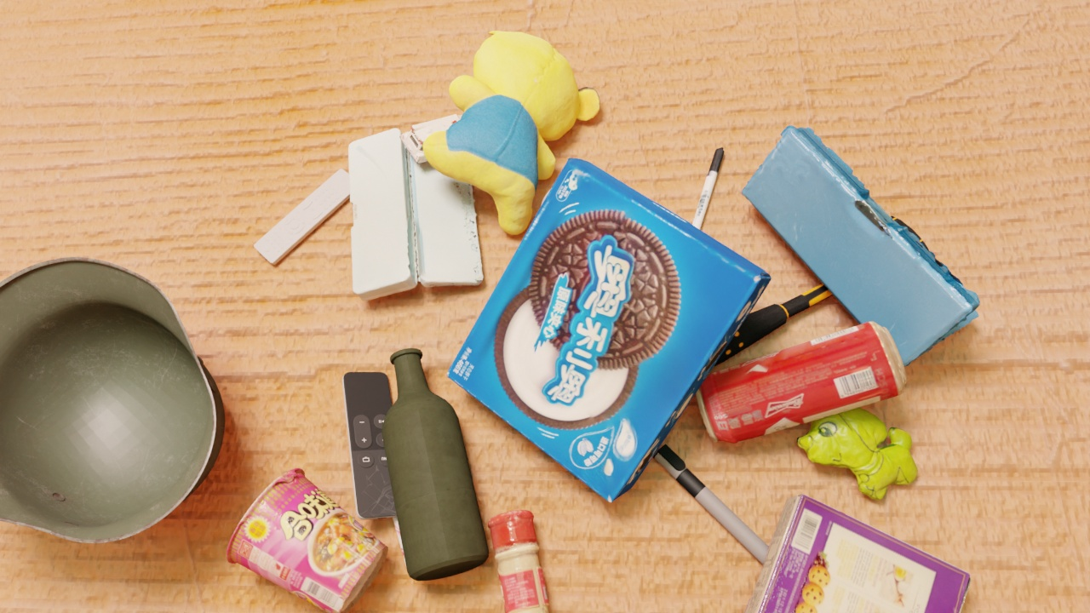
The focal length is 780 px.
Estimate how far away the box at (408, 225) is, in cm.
83.1
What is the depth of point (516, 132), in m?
0.781
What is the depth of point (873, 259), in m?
0.687
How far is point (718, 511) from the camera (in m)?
0.684
